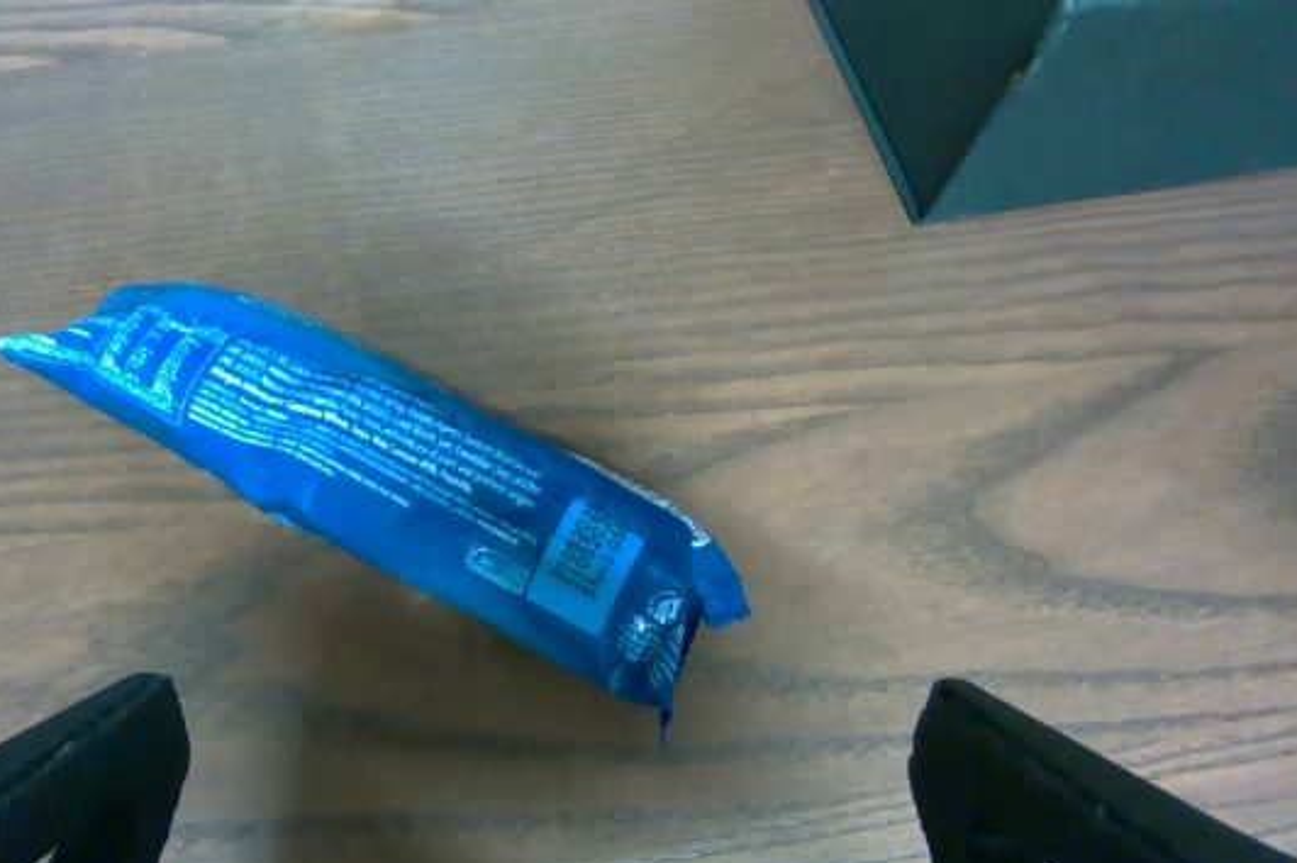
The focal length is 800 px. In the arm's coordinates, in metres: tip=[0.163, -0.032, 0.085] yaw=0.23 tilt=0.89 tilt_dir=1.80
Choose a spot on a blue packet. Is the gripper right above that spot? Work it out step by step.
Blue packet: pixel (366, 476)
Where the gripper would land: (535, 764)
Offset right in the image ≈ -0.038 m
Offset up in the image ≈ 0.056 m
Image right, in the arm's axes = (cos(yaw), sin(yaw)) = (cos(0.23), sin(0.23)) = (0.974, 0.228)
Image up, in the arm's axes = (-sin(yaw), cos(yaw)) = (-0.228, 0.974)
Move = offset right · image right + offset up · image up = -0.038 · (0.974, 0.228) + 0.056 · (-0.228, 0.974) = (-0.050, 0.046) m
Target = tip + move = (0.163, -0.032) + (-0.050, 0.046) = (0.113, 0.014) m
Length of the move = √((-0.050)² + 0.046²) = 0.068 m
Lined up (within 0.02 m)? 0.068 ≥ 0.02, so no
